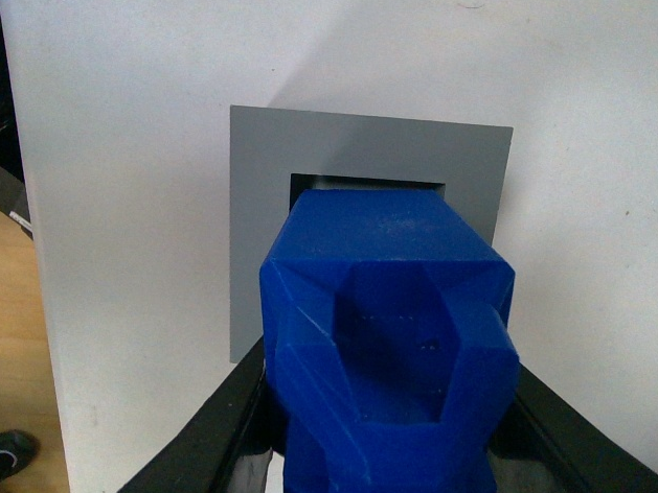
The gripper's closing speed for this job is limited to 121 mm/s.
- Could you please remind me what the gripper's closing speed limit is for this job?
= The gripper's closing speed is limited to 121 mm/s.
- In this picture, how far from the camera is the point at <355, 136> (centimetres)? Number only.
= 12.9
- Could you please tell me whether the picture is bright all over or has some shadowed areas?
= The picture has some shadowed areas, including a soft shadow on the white surface.
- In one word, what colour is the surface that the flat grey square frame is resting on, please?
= White
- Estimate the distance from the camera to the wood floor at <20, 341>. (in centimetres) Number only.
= 90.9
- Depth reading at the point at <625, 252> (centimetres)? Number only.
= 23.6
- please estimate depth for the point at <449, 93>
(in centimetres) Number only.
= 20.0
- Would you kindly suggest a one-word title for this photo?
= Gripping
